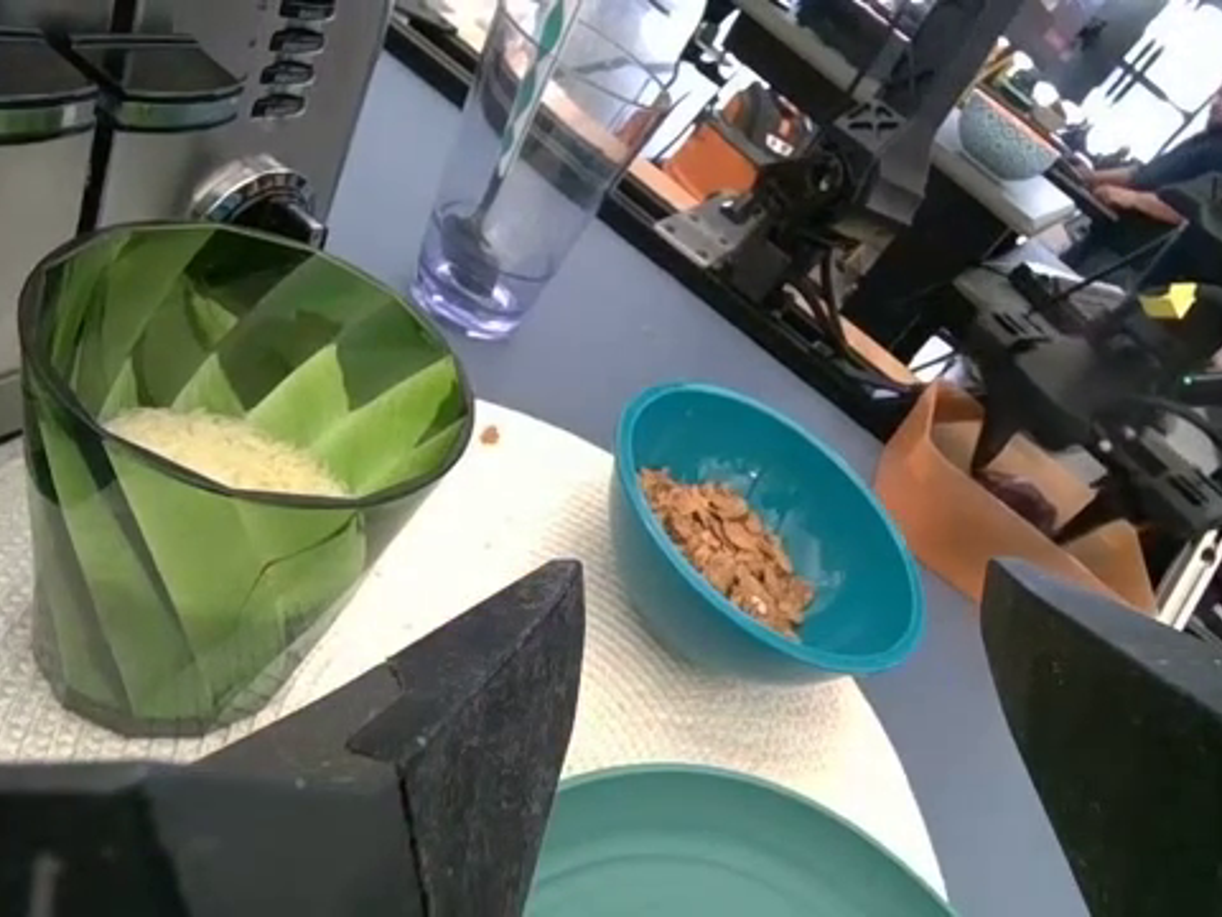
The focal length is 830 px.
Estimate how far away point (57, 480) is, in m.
0.16
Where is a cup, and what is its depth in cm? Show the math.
Location: (184, 317)
Edge pixels: (242, 229), (257, 708)
Span in pixels = √((257 − 242)² + (708 − 229)²) = 479 px
Real span ≈ 12.9 cm
Depth = focal length × real span ÷ span in pixels = 830 × 12.9 ÷ 479 = 22.4 cm
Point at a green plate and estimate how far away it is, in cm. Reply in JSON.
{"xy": [678, 841], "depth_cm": 27.1}
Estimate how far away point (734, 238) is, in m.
0.70
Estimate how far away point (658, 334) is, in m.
0.55
